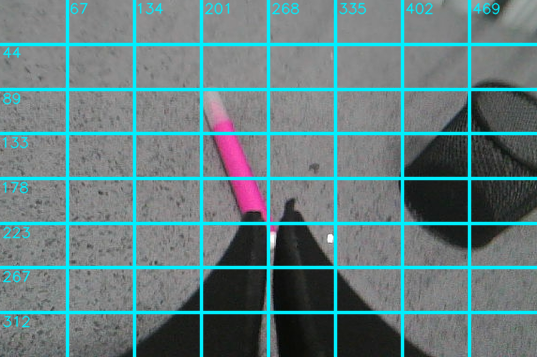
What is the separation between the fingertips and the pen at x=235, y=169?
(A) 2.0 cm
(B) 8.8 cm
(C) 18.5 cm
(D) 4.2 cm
C
